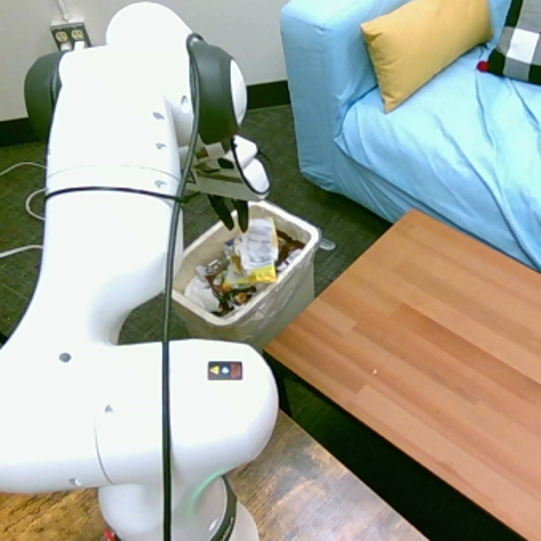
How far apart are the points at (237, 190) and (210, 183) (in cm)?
6.5
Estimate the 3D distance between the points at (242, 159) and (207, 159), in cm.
9.5
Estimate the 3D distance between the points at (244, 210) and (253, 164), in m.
0.134
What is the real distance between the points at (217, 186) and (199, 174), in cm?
4.3
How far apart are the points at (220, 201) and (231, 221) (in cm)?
5.9
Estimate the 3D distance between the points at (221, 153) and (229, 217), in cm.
25.9
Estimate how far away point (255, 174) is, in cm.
113.9
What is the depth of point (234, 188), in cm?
117.5
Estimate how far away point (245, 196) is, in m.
1.175
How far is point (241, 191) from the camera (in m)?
1.172
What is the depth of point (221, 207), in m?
1.246
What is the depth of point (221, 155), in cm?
103.3
